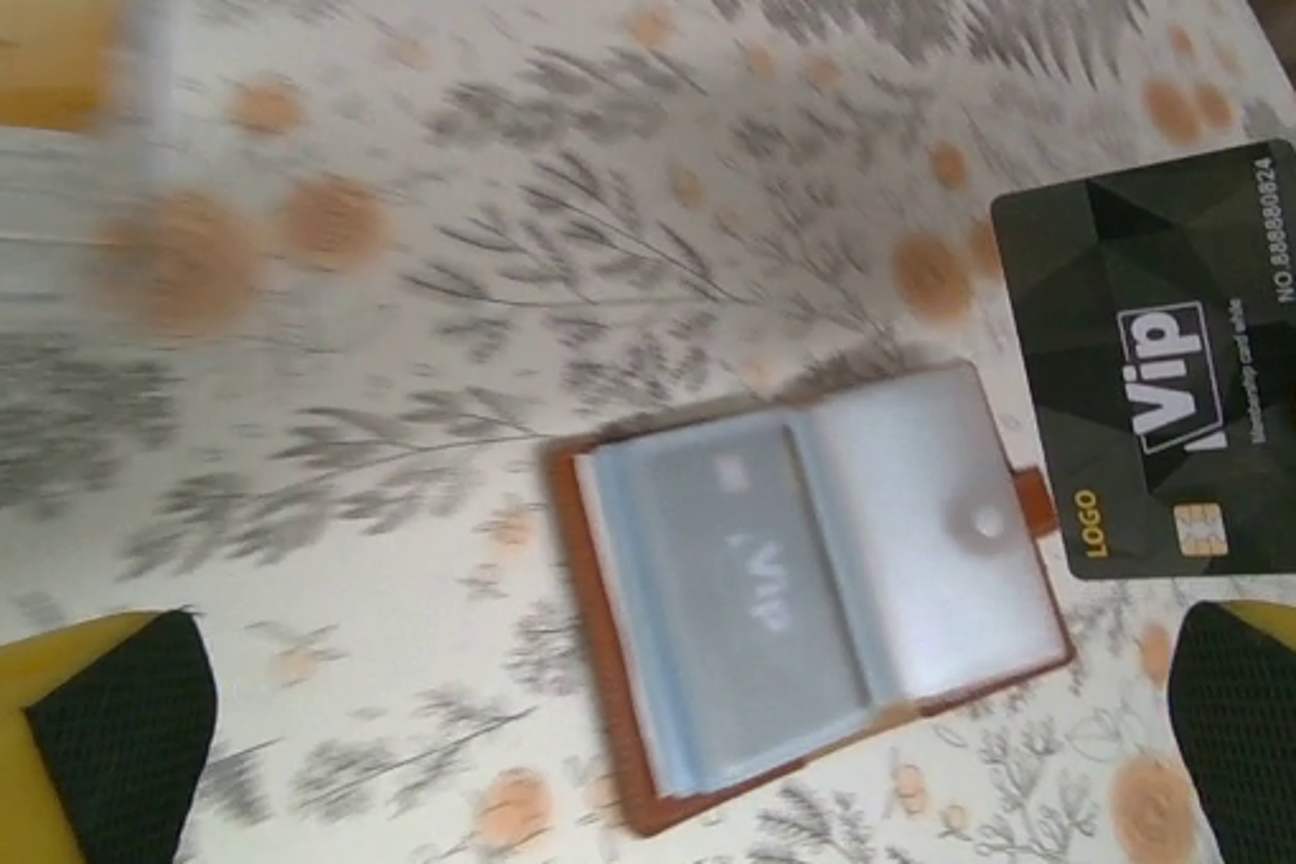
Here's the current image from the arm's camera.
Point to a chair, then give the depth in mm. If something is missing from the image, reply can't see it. can't see it
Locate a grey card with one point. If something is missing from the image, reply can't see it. x=725, y=570
